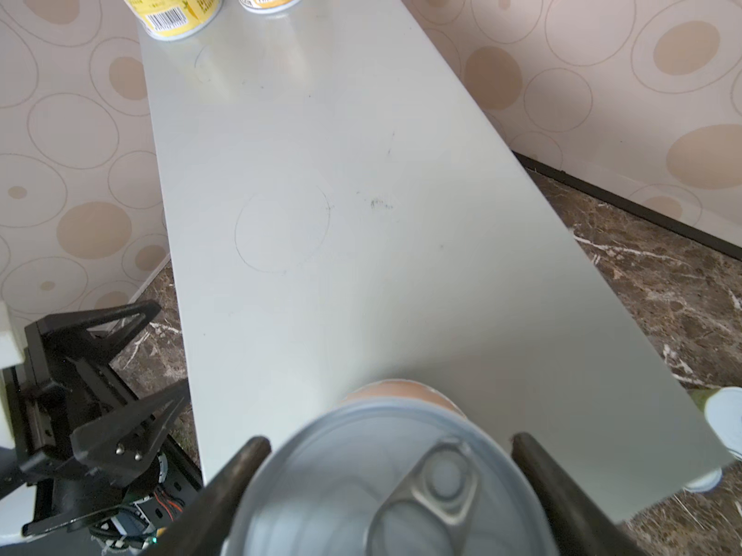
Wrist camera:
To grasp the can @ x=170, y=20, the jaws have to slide left.
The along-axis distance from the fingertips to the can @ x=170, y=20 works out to 25 centimetres.
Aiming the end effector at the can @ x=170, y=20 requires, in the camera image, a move up.
